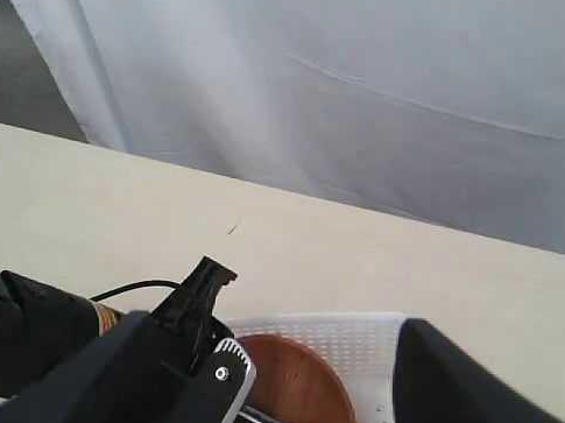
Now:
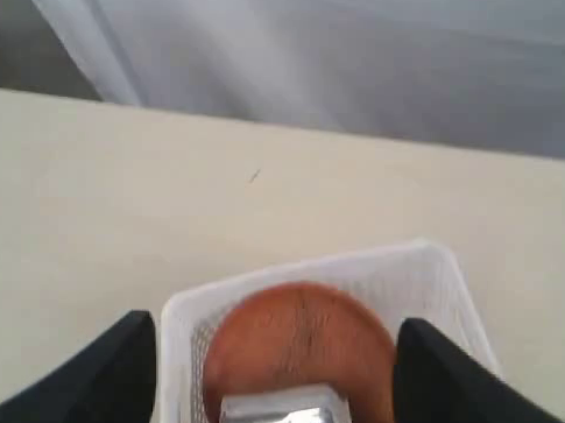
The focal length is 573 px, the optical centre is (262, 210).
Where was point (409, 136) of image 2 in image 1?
[380, 206]
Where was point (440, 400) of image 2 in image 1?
on the gripper
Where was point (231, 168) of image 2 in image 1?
[211, 220]
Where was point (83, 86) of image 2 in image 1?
[70, 125]
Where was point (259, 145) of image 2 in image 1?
[240, 201]
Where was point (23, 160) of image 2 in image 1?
[7, 192]
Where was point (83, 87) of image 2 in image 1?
[70, 126]
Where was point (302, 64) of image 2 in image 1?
[285, 128]
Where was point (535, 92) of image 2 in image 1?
[499, 178]
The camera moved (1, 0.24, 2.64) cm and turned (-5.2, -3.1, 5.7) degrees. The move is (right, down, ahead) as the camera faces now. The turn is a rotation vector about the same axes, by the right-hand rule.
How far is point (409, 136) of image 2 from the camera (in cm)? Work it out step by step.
In image 1: (380, 206)
Lens distortion: small
Corrected for the turn = (380, 206) rotated by (5.2, 3.1, -5.7) degrees = (410, 140)
Disparity in y = 140 - 136 = 4 px, too small to triangulate
Depth by eye ≈ 99.2 cm
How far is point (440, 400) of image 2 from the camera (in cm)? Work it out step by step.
In image 1: it moves with the camera, so can't triangulate
Depth by eye ≈ 9.3 cm
